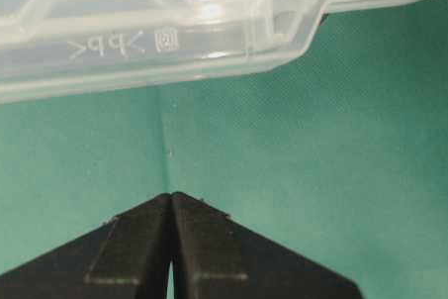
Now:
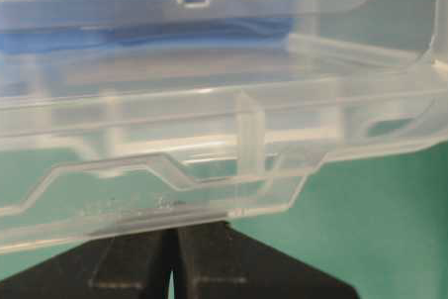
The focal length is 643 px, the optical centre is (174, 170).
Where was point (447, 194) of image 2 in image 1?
[442, 113]
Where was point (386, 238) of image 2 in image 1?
[371, 173]
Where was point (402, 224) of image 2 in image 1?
[389, 154]
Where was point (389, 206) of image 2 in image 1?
[371, 133]
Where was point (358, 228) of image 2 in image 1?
[335, 163]
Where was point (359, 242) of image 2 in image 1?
[338, 180]
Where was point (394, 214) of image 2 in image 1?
[378, 142]
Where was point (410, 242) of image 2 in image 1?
[402, 175]
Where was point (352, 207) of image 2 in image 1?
[325, 137]
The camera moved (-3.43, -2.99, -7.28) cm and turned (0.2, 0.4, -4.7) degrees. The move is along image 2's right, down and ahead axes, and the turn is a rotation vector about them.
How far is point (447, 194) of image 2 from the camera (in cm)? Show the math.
Same point in image 1: (442, 113)
Lens distortion: small
Corrected for the turn = (442, 113) rotated by (-0.2, -0.4, 4.7) degrees = (440, 137)
Shift in y = 137 - 194 = -57 px
Pixels from centre = 137 - 170 = -33 px
Depth = (focal length * move down - pixels from centre * move ahead) / shift = (643 * (-2.99) - (-33) * (-7.28)) / (-57) = (-1922.57 - 240.24) / (-57) = -2162.81 / (-57) = 37.9 cm
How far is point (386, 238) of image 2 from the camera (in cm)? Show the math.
Same point in image 1: (371, 173)
Lens distortion: small
Corrected for the turn = (371, 173) rotated by (-0.2, -0.4, 4.7) degrees = (365, 191)
Shift in y = 191 - 238 = -47 px
Pixels from centre = 191 - 170 = 21 px
Depth = (focal length * move down - pixels from centre * move ahead) / shift = (643 * (-2.99) - 21 * (-7.28)) / (-47) = (-1922.57 - (-152.88)) / (-47) = -1769.69 / (-47) = 37.7 cm
